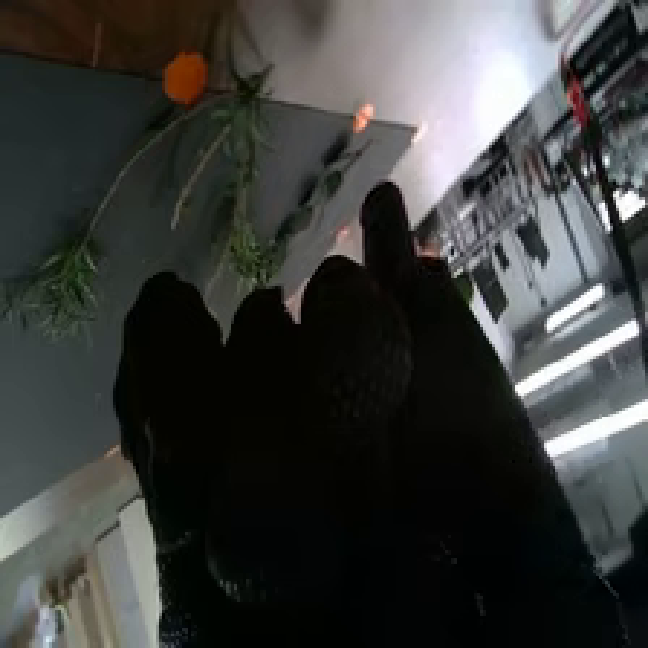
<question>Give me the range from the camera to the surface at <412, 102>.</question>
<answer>20.2cm</answer>
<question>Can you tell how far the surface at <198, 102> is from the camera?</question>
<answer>11.1cm</answer>
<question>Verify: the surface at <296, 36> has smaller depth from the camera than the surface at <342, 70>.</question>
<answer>Yep</answer>
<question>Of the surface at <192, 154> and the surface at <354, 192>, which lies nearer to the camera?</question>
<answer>The surface at <192, 154></answer>
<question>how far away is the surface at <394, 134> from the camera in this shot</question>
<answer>21.7cm</answer>
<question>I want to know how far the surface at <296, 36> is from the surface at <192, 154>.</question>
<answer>4.7cm</answer>
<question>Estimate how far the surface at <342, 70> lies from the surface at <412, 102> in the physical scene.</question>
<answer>7.5cm</answer>
